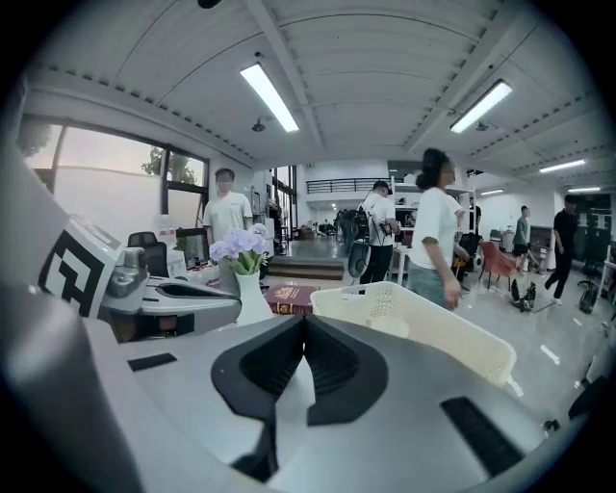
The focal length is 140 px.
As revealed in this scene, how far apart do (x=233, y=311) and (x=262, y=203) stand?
359.6 cm

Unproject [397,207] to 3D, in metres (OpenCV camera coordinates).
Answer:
(1.636, -0.699, 2.397)

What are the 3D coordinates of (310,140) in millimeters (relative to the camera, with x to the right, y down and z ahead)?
(43, -2198, 2647)

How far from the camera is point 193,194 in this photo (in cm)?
229.1

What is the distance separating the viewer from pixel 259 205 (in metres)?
3.272

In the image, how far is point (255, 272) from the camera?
33.2 cm

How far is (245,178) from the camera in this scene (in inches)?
131.07

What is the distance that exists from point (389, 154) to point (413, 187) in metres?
1.057

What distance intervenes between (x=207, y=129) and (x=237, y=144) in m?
0.784

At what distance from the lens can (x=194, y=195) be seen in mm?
2318

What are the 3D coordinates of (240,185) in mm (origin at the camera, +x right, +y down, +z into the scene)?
(-1640, -1446, 3168)

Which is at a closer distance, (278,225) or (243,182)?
(243,182)

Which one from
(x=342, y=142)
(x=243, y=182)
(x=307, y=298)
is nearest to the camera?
(x=307, y=298)

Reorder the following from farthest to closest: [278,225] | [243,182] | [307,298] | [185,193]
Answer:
[278,225], [243,182], [185,193], [307,298]

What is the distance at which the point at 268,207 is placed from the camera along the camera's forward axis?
3649mm

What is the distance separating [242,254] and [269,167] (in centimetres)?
384.8

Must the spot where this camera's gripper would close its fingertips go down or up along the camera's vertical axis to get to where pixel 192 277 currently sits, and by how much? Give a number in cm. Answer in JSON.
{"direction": "down", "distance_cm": 44.5}

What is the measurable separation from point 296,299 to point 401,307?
1.112ft

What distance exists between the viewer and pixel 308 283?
8.742ft

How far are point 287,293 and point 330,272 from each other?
2435mm

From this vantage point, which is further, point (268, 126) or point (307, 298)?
point (268, 126)

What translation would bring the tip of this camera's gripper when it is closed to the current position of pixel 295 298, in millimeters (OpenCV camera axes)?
(-38, 141, 409)

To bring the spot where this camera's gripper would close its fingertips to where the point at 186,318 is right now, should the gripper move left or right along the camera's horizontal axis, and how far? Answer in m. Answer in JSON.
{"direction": "left", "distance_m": 0.092}

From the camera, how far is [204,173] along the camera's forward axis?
2.408 metres

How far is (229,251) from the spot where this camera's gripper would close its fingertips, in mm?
250

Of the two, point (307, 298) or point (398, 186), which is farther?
point (398, 186)

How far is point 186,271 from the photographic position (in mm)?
1599
